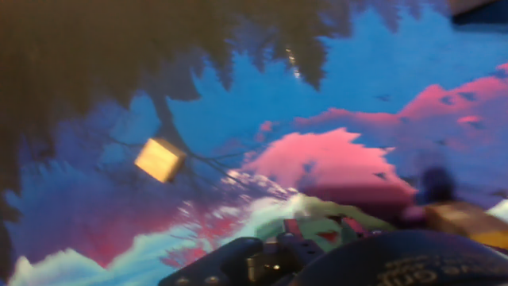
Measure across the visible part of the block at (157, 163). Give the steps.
True size ≈ 3.6 cm
Edges: (150, 175), (171, 144)
Size in the image = √((171 - 150)² + (175 - 144)²) = 37 px
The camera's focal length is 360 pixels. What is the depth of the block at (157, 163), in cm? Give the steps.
Distance = focal length · true size / size in the image = 360 · 3.6 / 37 = 35.0 cm
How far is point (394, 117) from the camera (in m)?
0.344
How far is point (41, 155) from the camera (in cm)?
38.7
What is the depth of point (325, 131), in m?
0.352
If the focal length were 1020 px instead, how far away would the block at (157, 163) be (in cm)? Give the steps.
Distance = focal length · true size / size in the image = 1020 · 3.6 / 37 = 99.2 cm
